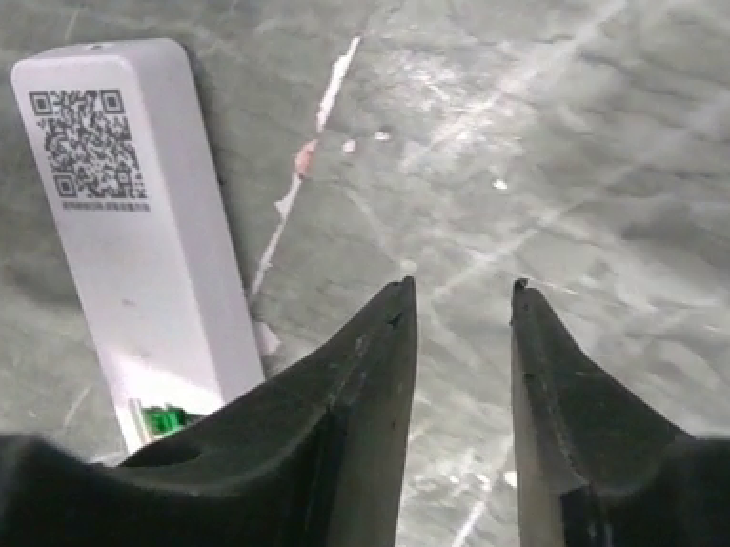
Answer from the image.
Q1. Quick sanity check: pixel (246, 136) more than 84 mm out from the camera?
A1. Yes.

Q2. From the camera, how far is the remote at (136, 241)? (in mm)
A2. Approximately 200 mm.

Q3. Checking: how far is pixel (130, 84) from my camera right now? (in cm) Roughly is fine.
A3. It's roughly 18 cm from the lens.

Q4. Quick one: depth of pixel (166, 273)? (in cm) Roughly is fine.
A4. I'd estimate 20 cm.

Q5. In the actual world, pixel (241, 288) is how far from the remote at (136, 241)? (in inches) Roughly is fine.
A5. Just about 1 in.

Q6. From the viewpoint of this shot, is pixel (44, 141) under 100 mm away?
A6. No.

